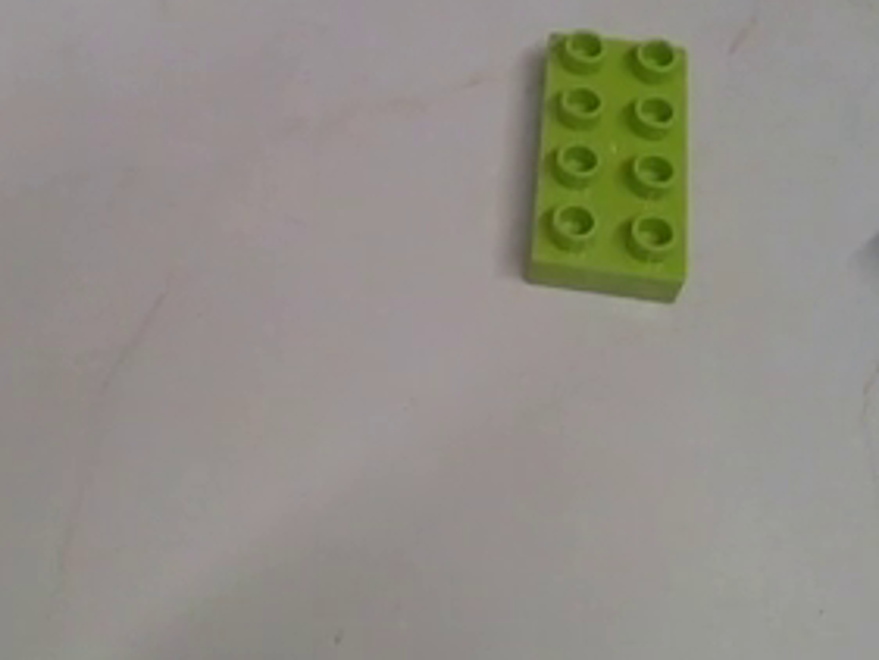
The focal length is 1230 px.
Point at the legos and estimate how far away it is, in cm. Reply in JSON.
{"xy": [611, 157], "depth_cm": 26.5}
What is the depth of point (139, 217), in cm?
27.1
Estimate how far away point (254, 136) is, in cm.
28.2
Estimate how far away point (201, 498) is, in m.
0.23
